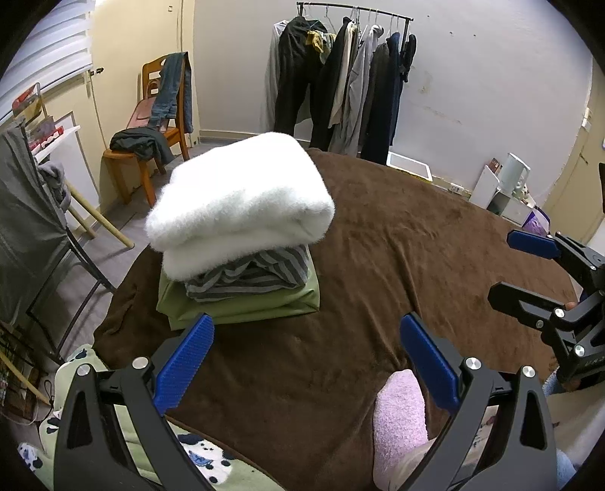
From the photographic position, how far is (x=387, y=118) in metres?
0.881

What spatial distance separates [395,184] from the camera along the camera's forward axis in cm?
64.9

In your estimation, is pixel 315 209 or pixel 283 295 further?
pixel 283 295

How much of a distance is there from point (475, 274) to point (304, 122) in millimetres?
1342

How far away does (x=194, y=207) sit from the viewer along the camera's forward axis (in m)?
0.208

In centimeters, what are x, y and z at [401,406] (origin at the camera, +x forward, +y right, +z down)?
(26.3, 14.5, 23.5)

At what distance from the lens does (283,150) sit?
0.350 meters

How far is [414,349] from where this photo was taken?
0.085 meters

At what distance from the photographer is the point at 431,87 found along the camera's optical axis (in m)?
1.005

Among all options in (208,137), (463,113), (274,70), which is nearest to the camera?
(274,70)

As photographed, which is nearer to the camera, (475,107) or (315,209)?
(315,209)

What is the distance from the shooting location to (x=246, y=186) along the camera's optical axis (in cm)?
23.4

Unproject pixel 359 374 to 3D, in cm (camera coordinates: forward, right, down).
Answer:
(30.1, 8.1, 18.6)

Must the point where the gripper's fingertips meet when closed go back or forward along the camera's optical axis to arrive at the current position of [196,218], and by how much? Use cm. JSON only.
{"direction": "forward", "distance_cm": 7.3}

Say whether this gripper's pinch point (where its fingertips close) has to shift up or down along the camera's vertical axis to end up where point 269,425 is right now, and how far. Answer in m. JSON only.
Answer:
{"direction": "down", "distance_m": 0.198}

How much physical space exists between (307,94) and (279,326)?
1160 millimetres

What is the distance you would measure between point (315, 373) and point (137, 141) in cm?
109.9

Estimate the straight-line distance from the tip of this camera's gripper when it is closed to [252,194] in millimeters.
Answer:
141

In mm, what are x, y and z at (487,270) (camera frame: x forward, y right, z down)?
(461, 477, 53)

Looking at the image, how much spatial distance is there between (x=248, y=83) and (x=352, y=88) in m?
0.854

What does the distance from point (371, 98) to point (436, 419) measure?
1125 mm

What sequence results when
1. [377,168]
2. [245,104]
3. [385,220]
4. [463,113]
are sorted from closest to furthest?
1. [385,220]
2. [377,168]
3. [463,113]
4. [245,104]

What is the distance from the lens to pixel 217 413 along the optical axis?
238mm

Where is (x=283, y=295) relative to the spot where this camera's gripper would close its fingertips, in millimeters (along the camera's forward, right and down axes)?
(191, -30, 29)

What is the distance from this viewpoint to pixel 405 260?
457 millimetres

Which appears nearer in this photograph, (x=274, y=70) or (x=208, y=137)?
(x=274, y=70)

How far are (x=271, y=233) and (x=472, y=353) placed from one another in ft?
1.401
